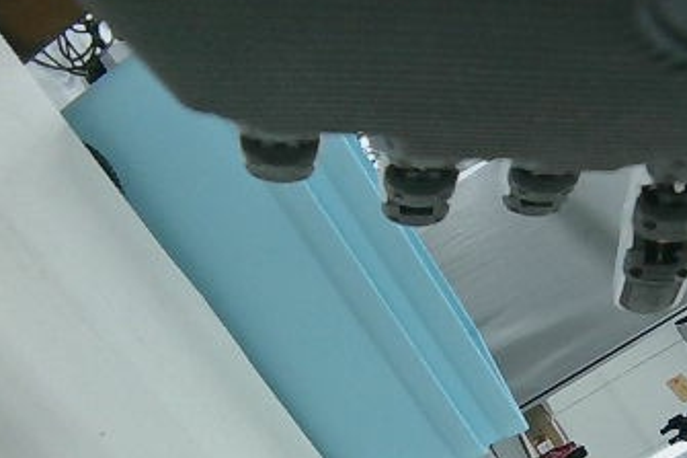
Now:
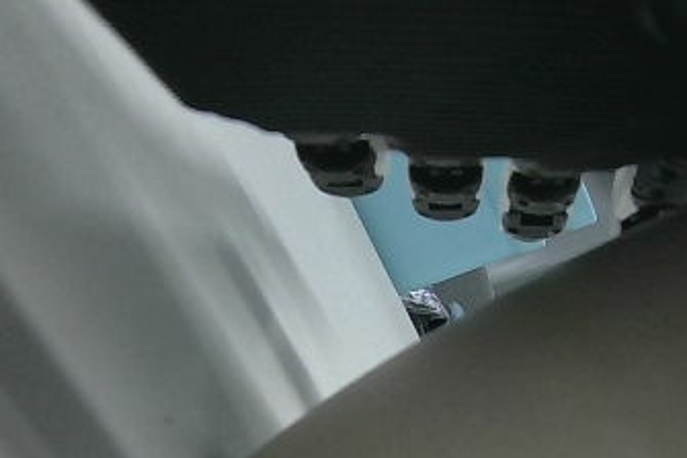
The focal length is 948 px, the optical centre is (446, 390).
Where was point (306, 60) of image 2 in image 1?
on the gripper
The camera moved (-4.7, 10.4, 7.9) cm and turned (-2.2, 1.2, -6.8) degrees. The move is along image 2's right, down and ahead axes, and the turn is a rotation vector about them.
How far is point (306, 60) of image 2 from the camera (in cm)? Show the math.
Same point in image 1: it moves with the camera, so can't triangulate
Depth ≈ 8.2 cm
